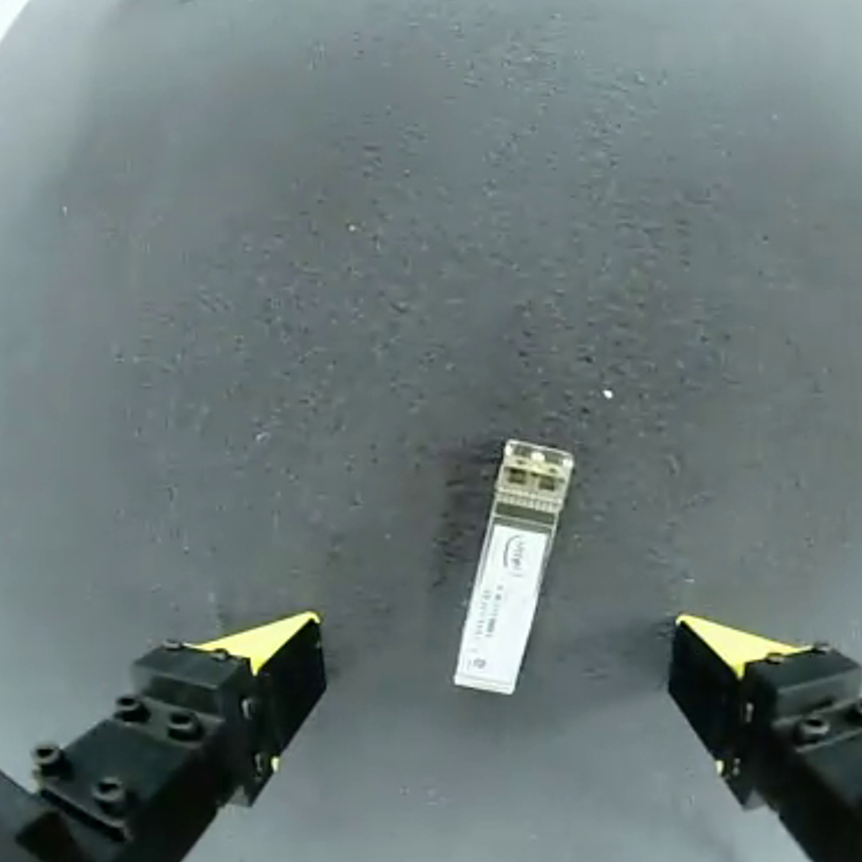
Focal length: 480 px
Question: Can you estimate how wide the module actually is (centimeters)? Tell me briefly.
Answer: Approximately 1.3 centimetres.

Question: The module is how far from the camera (centimeters)? Tell me briefly.
Answer: Maybe 9.5 centimetres.

